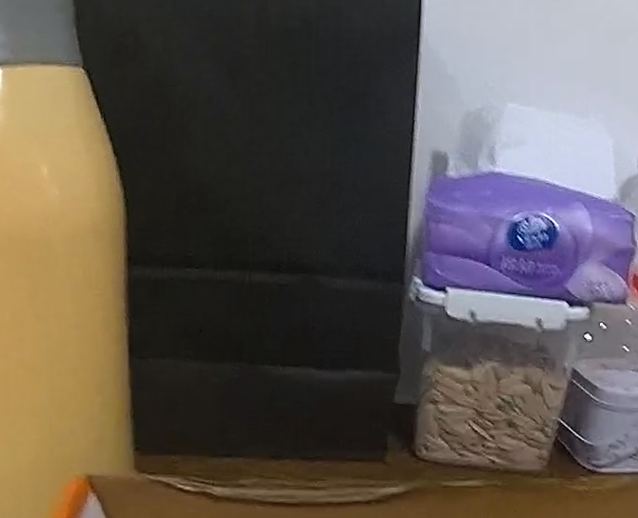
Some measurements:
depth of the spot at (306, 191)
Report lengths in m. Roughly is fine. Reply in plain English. 0.45 m or so.
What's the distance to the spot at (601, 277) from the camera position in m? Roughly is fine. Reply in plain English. Estimated at 0.43 m.
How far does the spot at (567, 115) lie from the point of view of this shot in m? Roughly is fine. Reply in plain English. 0.51 m, roughly.
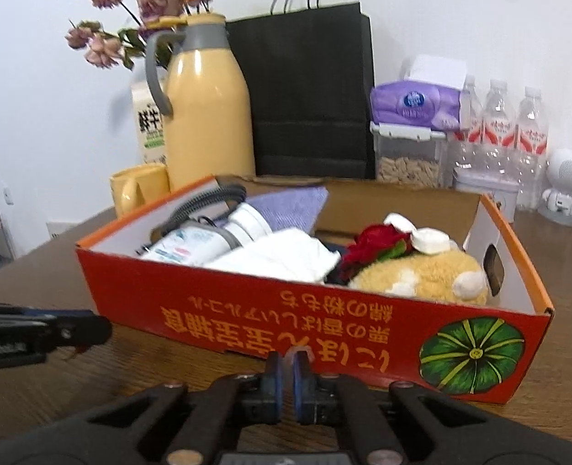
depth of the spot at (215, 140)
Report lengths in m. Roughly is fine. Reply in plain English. 0.47 m or so.
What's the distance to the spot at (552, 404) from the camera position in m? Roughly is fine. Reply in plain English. Estimated at 0.15 m.
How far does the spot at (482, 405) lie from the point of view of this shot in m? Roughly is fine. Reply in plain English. 0.16 m, roughly.
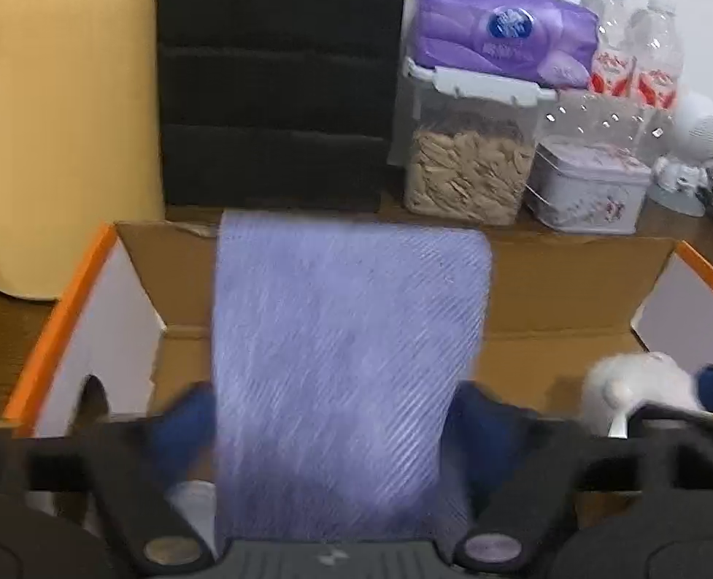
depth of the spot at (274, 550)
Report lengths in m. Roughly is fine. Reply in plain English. 0.06 m or so.
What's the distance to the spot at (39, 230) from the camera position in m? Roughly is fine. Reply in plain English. Estimated at 0.27 m.
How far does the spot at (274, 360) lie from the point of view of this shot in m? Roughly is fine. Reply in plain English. 0.15 m, roughly.
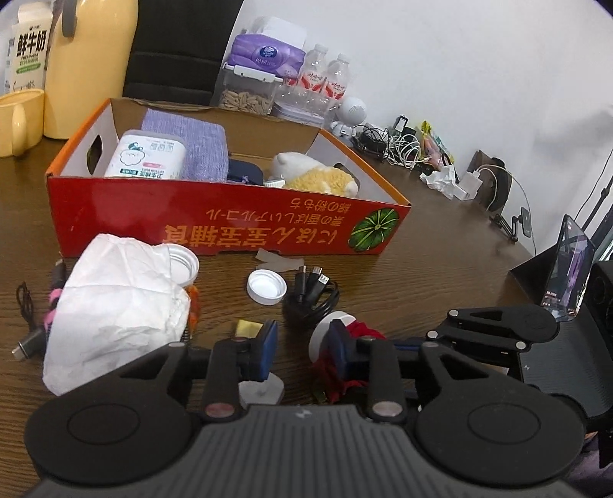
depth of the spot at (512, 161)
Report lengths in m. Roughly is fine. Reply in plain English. 1.16 m or so.
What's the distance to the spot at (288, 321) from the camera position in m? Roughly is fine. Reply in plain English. Estimated at 0.21 m.
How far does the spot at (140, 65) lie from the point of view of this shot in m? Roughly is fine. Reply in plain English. 0.37 m, roughly.
